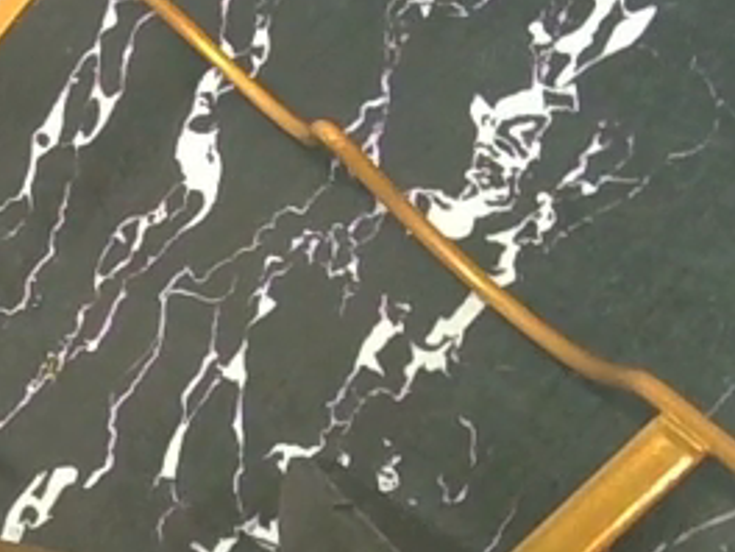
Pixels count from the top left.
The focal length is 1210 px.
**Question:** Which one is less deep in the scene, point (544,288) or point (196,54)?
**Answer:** point (544,288)

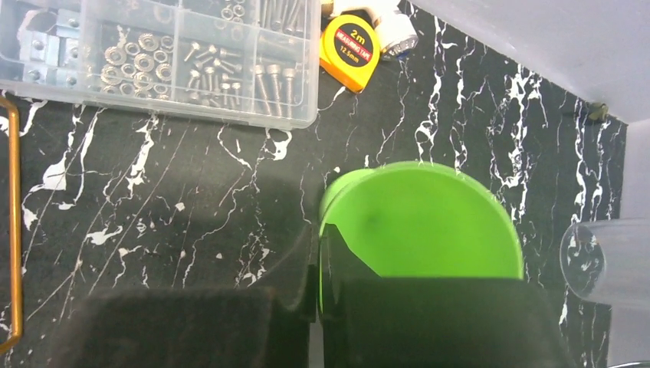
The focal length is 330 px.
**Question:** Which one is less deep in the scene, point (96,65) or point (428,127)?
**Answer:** point (96,65)

